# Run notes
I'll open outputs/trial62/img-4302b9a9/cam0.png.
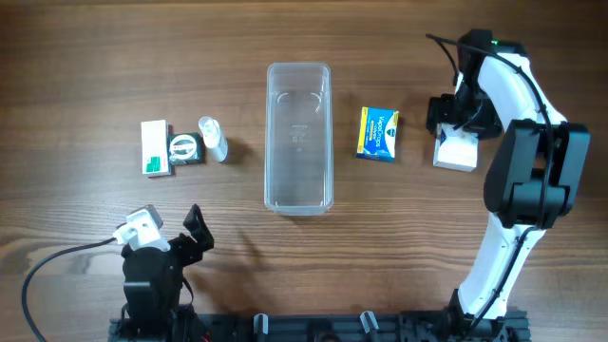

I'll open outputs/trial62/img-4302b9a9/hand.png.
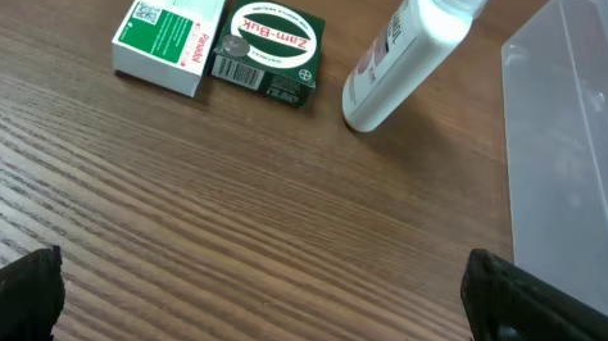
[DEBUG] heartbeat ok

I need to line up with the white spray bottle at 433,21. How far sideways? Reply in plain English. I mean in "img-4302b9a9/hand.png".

Roughly 8.2 cm right for the white spray bottle at 433,21.

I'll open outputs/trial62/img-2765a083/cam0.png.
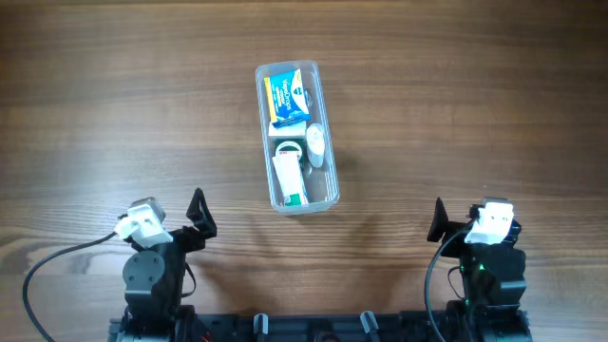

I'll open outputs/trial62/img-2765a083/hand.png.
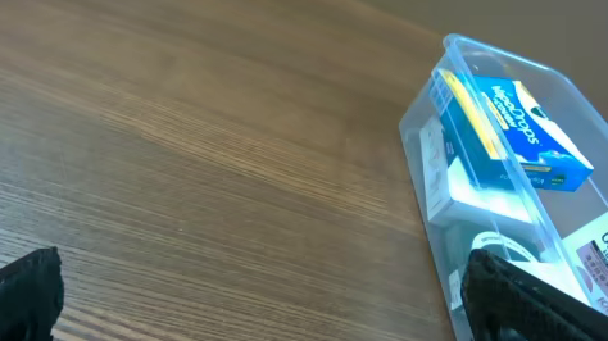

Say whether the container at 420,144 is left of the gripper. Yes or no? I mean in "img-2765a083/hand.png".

No

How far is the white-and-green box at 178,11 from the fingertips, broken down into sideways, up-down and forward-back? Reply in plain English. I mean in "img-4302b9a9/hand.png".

About 5.1 cm left, 2.4 cm up and 18.1 cm forward.

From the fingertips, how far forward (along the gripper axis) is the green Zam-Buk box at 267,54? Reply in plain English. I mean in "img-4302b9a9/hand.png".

The green Zam-Buk box at 267,54: 17.5 cm.

